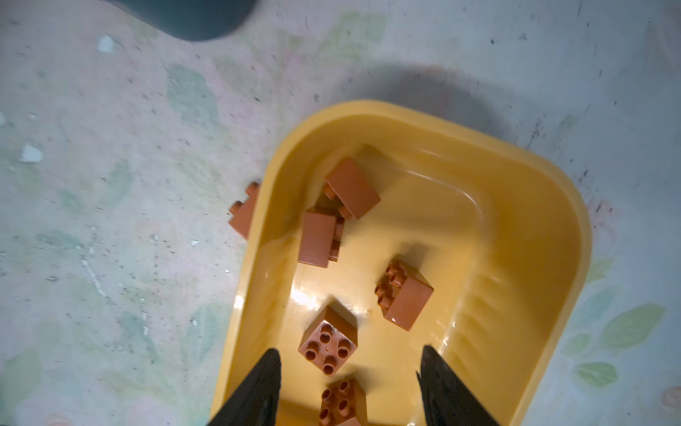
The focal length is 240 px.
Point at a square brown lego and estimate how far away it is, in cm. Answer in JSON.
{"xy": [344, 397], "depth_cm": 18.5}
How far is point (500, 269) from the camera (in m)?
0.168
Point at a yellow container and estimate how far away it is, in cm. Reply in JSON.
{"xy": [481, 216], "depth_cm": 17.7}
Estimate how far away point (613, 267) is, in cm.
18.8
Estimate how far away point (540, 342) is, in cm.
13.4
